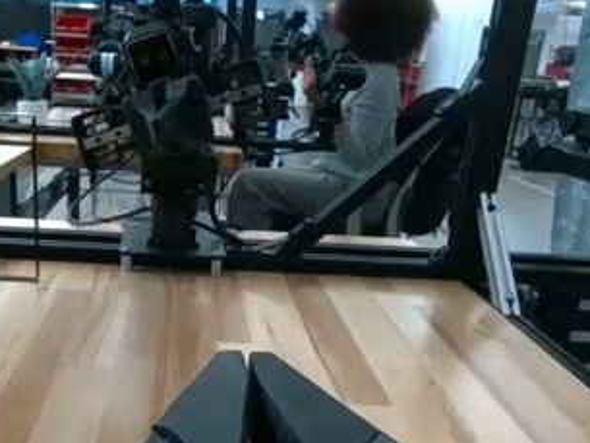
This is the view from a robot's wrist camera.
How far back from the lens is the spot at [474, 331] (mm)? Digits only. 655
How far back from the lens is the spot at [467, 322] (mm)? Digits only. 676
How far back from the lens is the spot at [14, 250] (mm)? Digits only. 713
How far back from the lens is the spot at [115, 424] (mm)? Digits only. 409
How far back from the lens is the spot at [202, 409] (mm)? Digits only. 78
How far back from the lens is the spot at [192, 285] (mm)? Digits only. 688
